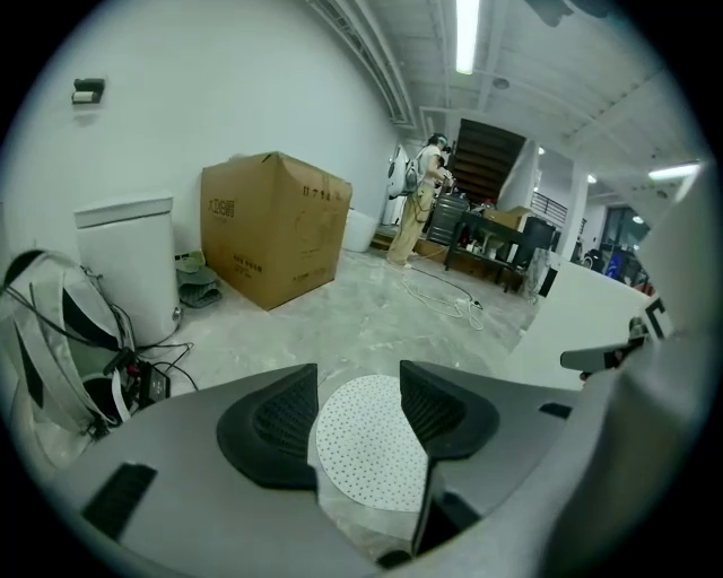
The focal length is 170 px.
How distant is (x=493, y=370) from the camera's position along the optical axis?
60.9 cm

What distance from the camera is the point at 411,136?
324.4cm

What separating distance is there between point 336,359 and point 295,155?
1.73 metres

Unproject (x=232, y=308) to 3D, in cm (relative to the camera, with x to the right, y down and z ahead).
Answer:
(-57.1, 11.0, 66.1)

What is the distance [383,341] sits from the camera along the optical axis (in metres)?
0.70

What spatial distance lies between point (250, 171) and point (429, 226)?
2813 millimetres

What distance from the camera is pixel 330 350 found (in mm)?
596

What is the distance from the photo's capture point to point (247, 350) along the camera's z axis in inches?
19.59

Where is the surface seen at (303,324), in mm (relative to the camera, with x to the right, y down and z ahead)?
(-238, 171, 696)

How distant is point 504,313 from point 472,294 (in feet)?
1.20

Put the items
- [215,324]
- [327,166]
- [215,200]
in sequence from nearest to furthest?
[215,324] < [215,200] < [327,166]

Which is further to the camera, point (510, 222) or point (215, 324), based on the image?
point (510, 222)

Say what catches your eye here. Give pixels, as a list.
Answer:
- mat (367, 446)

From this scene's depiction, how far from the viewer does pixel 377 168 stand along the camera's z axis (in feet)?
9.45

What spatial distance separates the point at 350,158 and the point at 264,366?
257.5 cm

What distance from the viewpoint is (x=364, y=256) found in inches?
77.41

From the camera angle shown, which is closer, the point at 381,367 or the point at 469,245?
the point at 381,367

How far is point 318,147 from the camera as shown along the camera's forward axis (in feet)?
4.92
